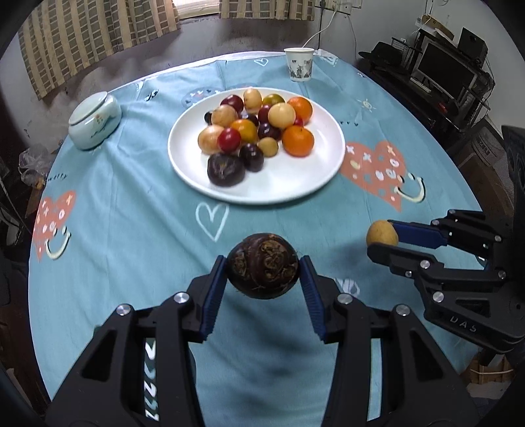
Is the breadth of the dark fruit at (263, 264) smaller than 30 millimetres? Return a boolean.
False

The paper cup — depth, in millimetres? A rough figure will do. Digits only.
359

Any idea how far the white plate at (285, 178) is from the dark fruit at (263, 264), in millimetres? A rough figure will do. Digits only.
168

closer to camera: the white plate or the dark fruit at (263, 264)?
dark fruit

